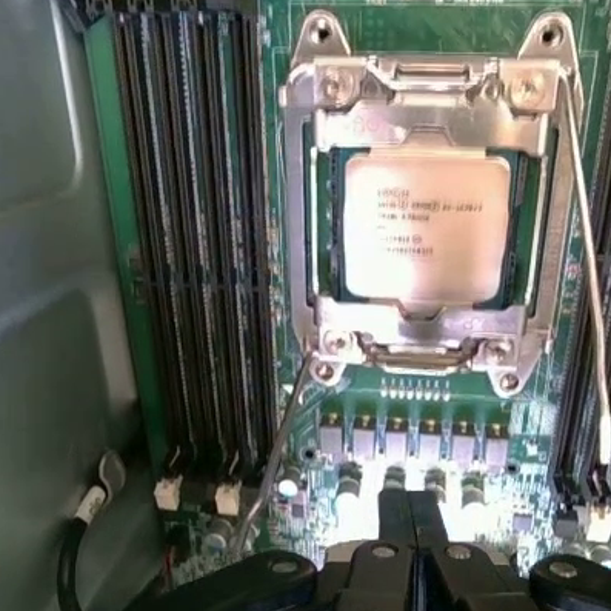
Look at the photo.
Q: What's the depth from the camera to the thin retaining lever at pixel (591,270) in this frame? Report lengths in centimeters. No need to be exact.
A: Somewhere near 16cm.
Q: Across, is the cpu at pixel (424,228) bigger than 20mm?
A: yes
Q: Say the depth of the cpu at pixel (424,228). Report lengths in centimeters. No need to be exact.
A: The depth is 16cm.
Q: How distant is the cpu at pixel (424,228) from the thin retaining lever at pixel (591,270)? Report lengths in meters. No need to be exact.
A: Approximately 0.05m.
